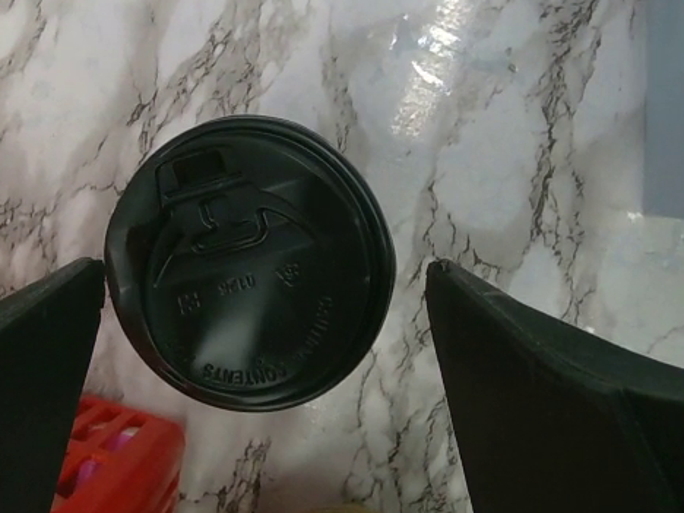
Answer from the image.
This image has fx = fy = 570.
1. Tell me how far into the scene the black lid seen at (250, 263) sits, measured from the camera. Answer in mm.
166 mm
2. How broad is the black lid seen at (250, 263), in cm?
8.5 cm
